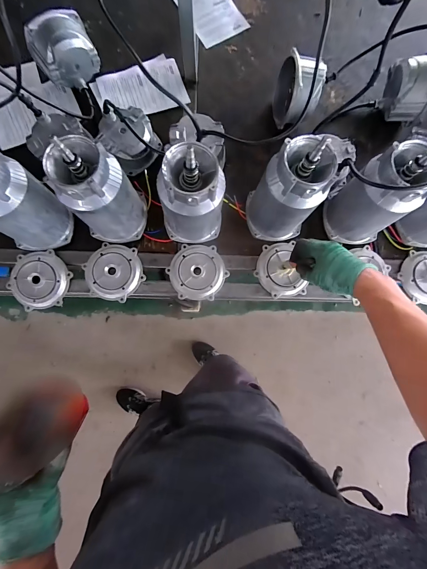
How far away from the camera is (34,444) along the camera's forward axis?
1.060 feet

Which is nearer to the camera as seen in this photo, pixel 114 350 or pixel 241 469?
pixel 241 469

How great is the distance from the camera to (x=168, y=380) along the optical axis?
1328 mm

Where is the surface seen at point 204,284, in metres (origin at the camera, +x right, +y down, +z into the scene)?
(-0.021, 0.000, 0.593)

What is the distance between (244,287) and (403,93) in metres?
0.572

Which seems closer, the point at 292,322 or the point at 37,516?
the point at 37,516

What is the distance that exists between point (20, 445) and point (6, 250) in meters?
0.508

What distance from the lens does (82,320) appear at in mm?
1404

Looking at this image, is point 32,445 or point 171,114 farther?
point 171,114

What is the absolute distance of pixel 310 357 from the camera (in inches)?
55.91

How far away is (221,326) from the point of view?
54.90 inches

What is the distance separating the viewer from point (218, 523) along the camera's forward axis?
0.200 m

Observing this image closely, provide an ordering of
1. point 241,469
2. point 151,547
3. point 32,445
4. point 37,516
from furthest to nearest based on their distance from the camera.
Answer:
point 32,445
point 37,516
point 241,469
point 151,547

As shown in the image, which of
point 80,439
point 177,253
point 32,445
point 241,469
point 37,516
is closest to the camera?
point 241,469

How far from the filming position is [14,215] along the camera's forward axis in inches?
18.38

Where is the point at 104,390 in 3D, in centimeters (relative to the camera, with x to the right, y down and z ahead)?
(-55.3, 53.9, 132.9)

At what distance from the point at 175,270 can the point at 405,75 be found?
2.208ft

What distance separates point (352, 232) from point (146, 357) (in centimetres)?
113.8

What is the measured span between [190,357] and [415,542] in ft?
3.986

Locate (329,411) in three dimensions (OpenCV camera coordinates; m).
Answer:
(0.601, 0.662, 1.357)

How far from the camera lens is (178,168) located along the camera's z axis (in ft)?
1.430

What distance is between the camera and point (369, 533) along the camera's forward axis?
0.179m

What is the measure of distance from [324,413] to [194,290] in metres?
1.185
